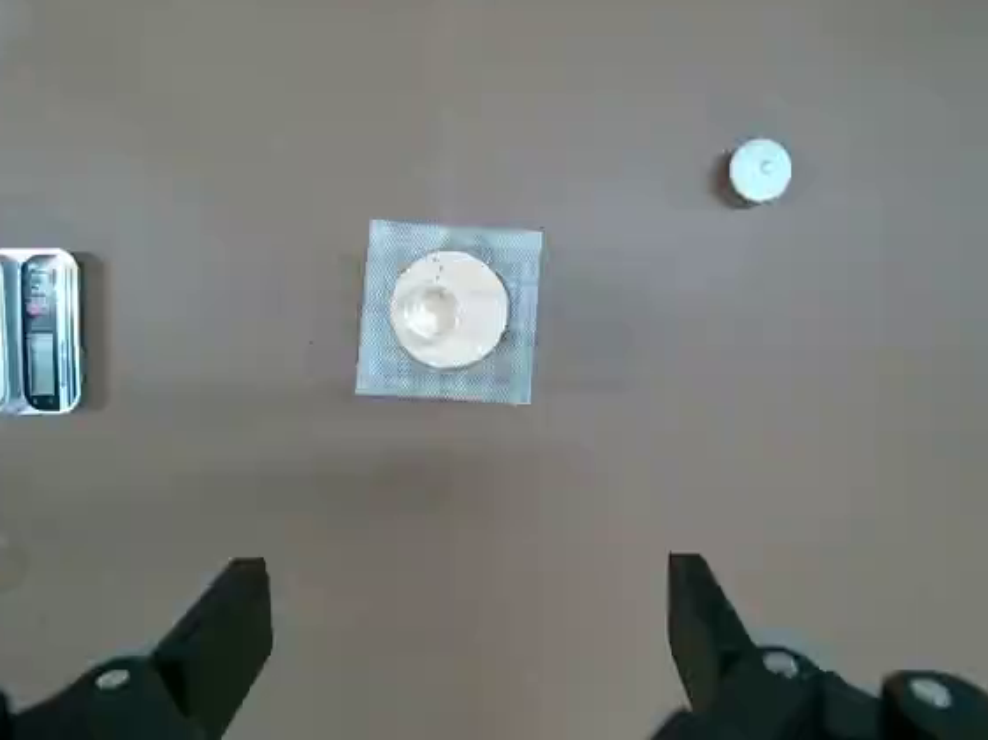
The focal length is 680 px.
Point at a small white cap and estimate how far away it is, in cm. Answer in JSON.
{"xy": [762, 160], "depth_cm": 57.1}
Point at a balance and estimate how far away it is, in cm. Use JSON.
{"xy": [14, 296], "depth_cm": 59.4}
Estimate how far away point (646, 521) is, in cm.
61.0
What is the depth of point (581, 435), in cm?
61.0
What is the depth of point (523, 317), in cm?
49.2
